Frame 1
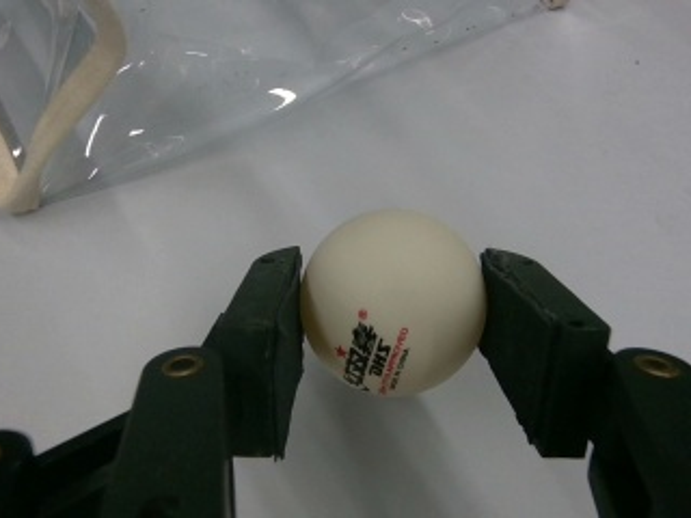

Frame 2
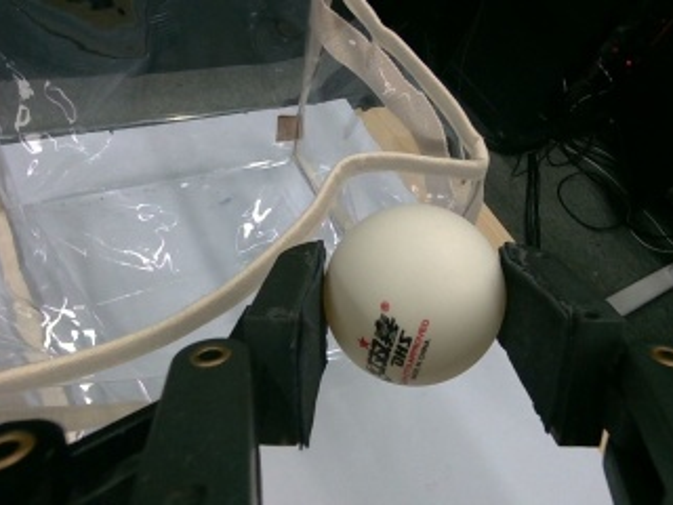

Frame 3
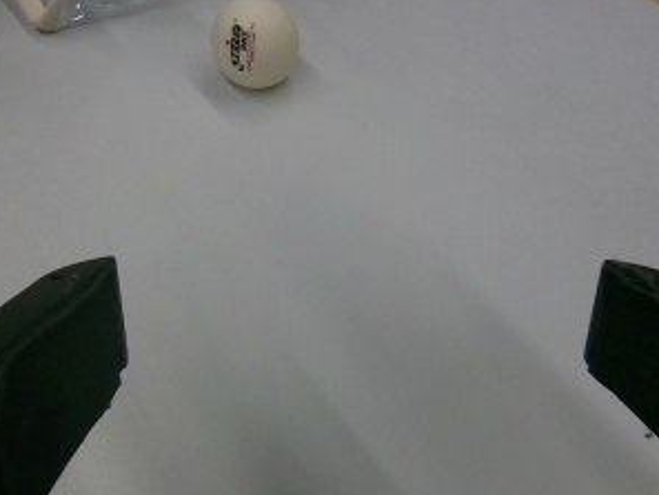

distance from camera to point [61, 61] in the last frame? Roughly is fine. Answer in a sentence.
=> Point [61, 61] in the last frame has a depth from the camera of 23 centimetres.
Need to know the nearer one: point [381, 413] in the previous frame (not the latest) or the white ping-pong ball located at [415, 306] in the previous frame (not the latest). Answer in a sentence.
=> From the camera's viewpoint, the closer of point [381, 413] in the previous frame (not the latest) and the white ping-pong ball located at [415, 306] in the previous frame (not the latest) is the white ping-pong ball located at [415, 306] in the previous frame (not the latest).
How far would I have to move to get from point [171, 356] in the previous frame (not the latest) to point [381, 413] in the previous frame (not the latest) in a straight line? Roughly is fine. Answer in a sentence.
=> The estimated distance from point [381, 413] in the previous frame (not the latest) to point [171, 356] in the previous frame (not the latest) is 15 centimetres.
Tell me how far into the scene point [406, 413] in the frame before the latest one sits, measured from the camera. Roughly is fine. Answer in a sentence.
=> The photo places point [406, 413] in the frame before the latest one at a depth of 33 centimetres.
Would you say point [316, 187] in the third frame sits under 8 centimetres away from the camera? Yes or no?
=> no
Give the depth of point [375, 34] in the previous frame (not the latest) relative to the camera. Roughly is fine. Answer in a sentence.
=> Seen from the camera, point [375, 34] in the previous frame (not the latest) lies at a depth of 23 centimetres.
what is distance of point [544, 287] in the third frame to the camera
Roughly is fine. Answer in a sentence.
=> Point [544, 287] in the third frame appears at a camera distance of 19 centimetres.
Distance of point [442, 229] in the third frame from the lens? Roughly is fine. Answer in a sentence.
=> Point [442, 229] in the third frame appears at a camera distance of 20 centimetres.
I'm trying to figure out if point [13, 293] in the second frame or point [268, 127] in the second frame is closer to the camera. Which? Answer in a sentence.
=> Between point [13, 293] in the second frame and point [268, 127] in the second frame, the lens is nearest to point [13, 293] in the second frame.
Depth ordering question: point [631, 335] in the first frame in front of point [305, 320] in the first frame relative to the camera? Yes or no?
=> no
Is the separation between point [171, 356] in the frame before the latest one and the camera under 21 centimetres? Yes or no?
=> no
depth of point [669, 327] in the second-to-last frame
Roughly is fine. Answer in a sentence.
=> From where the picture was taken, point [669, 327] in the second-to-last frame is about 131 centimetres away.
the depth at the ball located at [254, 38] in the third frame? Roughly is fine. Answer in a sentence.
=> Along the camera's viewing axis, the ball located at [254, 38] in the third frame is 20 centimetres out.
